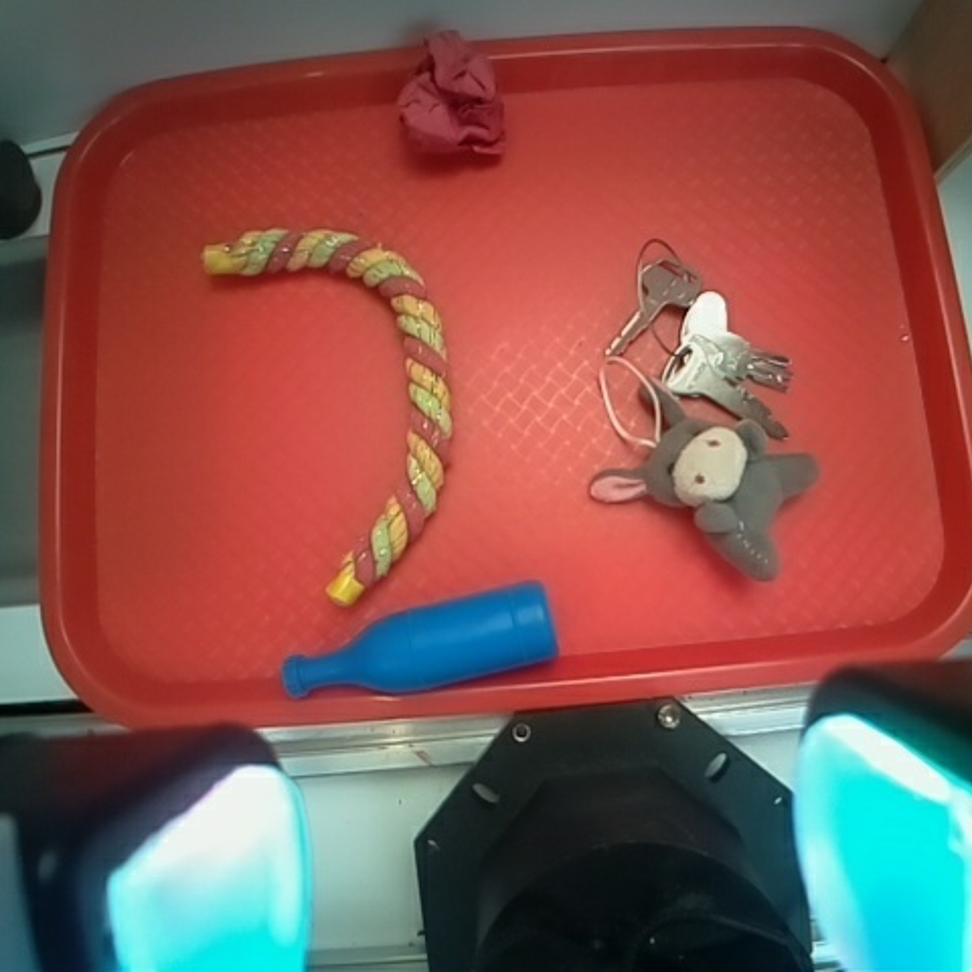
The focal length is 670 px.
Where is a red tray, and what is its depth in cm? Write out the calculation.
Location: (122, 667)
Endpoints: (44, 409), (965, 344)
Apparent size = √((965 - 44)² + (409 - 344)²) = 923 px
Real size ≈ 39.7 cm
Depth = focal length · real size / apparent size = 670 · 39.7 / 923 = 28.8 cm
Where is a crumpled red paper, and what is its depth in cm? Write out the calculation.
Location: (450, 100)
Endpoints: (399, 94), (497, 94)
Apparent size = 497 - 399 = 98 px
Real size ≈ 4.1 cm
Depth = focal length · real size / apparent size = 670 · 4.1 / 98 = 28.0 cm
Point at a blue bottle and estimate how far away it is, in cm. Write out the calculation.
Location: (430, 640)
Endpoints: (284, 682), (554, 618)
Apparent size = √((554 - 284)² + (682 - 618)²) = 277 px
Real size ≈ 10.9 cm
Depth = focal length · real size / apparent size = 670 · 10.9 / 277 = 26.4 cm
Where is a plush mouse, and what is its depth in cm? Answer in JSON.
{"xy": [723, 482], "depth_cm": 24.9}
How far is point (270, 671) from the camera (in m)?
0.272
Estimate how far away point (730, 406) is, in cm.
28.1
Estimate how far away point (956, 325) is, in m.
0.285
